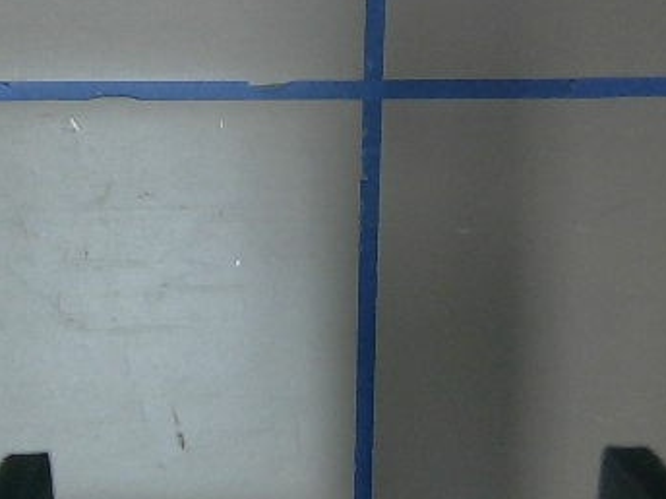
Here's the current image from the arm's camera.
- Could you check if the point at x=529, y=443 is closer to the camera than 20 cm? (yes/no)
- no
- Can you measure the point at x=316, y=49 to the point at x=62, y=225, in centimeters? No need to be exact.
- approx 16 cm
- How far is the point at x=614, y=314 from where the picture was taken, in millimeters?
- 493 mm or so.
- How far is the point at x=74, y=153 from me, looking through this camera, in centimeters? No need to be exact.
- Roughly 46 cm from the viewpoint.
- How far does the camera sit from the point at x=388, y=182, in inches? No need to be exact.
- I'd say 19 in.
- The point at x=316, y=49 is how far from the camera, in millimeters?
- I'd say 455 mm.
